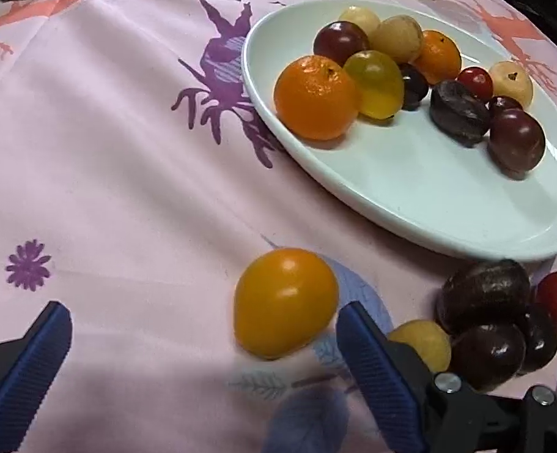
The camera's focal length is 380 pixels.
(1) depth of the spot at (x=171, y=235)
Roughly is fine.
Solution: 0.17 m
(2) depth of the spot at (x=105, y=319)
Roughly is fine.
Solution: 0.14 m
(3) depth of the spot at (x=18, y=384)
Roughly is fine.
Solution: 0.07 m
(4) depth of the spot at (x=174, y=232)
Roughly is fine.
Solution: 0.17 m
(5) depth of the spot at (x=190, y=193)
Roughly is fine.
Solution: 0.18 m
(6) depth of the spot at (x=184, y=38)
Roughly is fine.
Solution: 0.27 m
